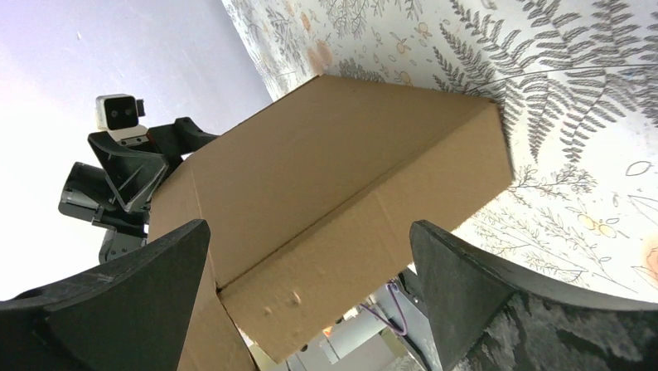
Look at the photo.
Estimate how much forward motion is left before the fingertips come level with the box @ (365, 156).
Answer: about 6.6 centimeters
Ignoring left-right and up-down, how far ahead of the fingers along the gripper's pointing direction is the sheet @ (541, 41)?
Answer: about 6.6 centimeters
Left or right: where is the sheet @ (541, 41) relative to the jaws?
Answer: right
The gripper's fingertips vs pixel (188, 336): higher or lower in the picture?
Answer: higher
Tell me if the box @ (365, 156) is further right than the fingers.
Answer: yes
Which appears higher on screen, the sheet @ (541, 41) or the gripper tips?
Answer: the sheet @ (541, 41)
